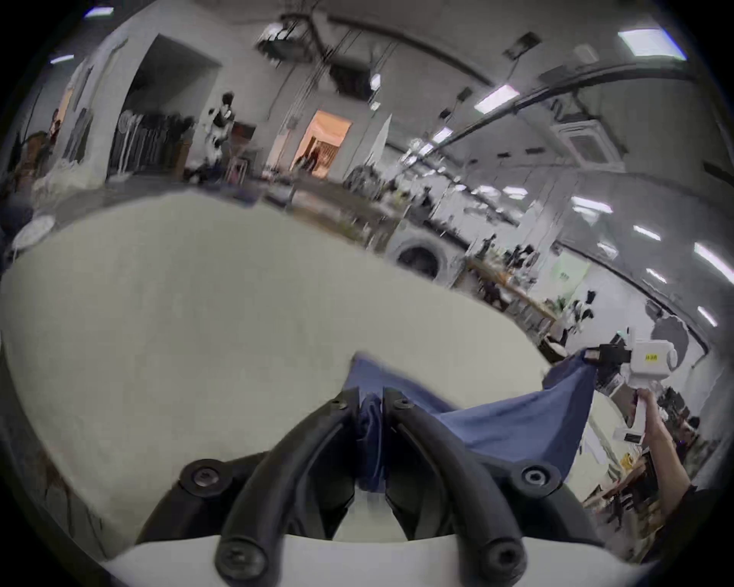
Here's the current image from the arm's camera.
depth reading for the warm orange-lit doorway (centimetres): 520.8
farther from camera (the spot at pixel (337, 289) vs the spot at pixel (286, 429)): spot at pixel (337, 289)
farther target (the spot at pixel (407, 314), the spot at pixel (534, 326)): spot at pixel (534, 326)
